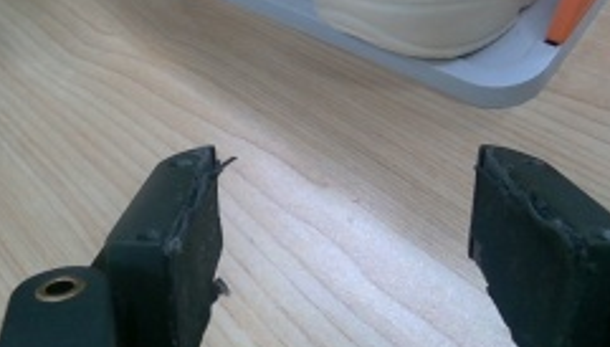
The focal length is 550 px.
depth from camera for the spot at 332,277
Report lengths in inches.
Somewhere near 7.5 in.
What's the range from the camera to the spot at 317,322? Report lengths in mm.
Somewhere near 182 mm.
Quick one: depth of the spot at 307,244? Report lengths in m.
Estimated at 0.198 m.
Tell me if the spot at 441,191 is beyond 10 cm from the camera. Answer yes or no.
Yes.
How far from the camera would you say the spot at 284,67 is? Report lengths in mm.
About 249 mm.
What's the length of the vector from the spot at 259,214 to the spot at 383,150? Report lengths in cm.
Approximately 5.3 cm.
